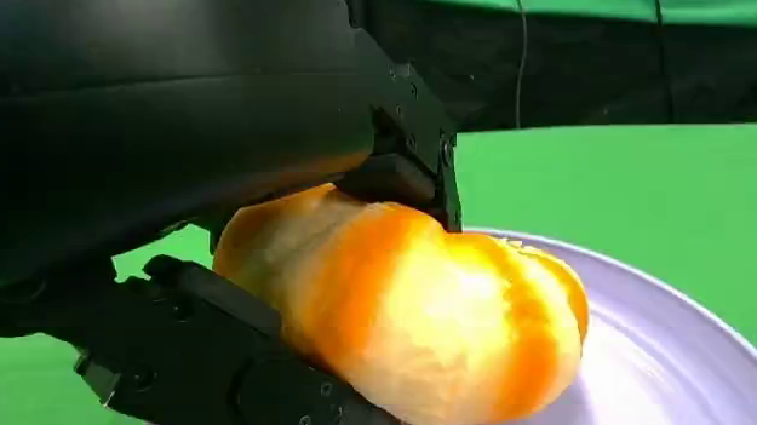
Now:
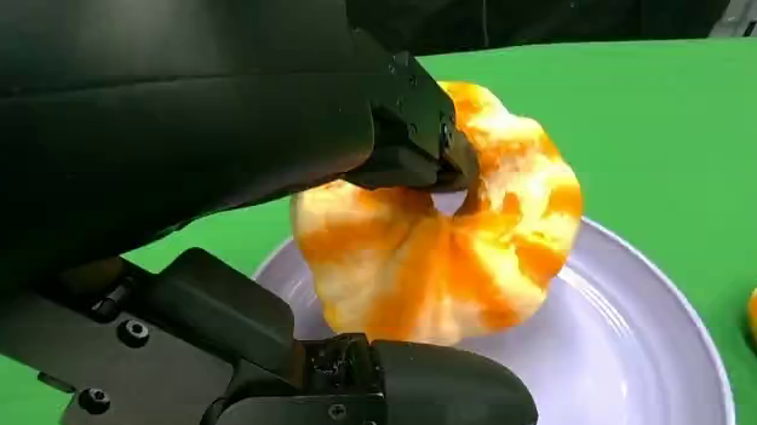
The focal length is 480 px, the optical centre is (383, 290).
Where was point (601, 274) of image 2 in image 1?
[646, 328]
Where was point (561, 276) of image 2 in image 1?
[596, 331]
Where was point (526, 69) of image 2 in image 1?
[555, 139]
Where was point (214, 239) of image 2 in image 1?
hidden
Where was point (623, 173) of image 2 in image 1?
[666, 230]
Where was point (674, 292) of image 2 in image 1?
[743, 347]
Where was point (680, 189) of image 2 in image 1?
[736, 246]
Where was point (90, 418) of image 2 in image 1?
on the gripper
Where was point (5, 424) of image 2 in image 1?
out of view
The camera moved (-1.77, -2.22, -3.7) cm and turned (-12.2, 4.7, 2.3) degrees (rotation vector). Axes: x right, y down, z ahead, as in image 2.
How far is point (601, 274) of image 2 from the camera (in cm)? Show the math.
Match in image 1: (646, 328)
Lens distortion: small
Corrected for the turn = (646, 328) rotated by (12.2, -4.7, -2.3) degrees = (598, 216)
Parallax in y = 216 - 274 = -58 px
Pixels from centre = 216 - 290 = -74 px
Depth = (focal length * move down - pixels from centre * move ahead) / parallax = (480 * (-2.22) - (-74) * (-3.7)) / (-58) = (-1065.6 - 273.8) / (-58) = -1339.4 / (-58) = 23.1 cm
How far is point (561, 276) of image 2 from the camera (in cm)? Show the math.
Match in image 1: (596, 331)
Lens distortion: small
Corrected for the turn = (596, 331) rotated by (12.2, -4.7, -2.3) degrees = (551, 221)
Parallax in y = 221 - 276 = -55 px
Pixels from centre = 221 - 290 = -69 px
Depth = (focal length * move down - pixels from centre * move ahead) / parallax = (480 * (-2.22) - (-69) * (-3.7)) / (-55) = (-1065.6 - 255.3) / (-55) = -1320.9 / (-55) = 24.0 cm
